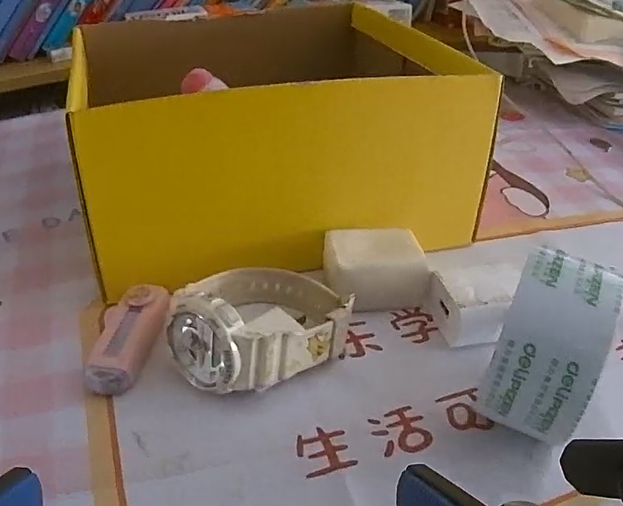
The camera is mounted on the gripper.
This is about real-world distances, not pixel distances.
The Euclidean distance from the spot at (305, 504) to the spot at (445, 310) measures 13.1 cm.
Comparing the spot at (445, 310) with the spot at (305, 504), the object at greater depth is the spot at (445, 310).
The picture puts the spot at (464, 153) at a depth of 34.0 cm.
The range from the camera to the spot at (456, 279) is 31.1 cm.
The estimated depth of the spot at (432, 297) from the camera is 32.1 cm.
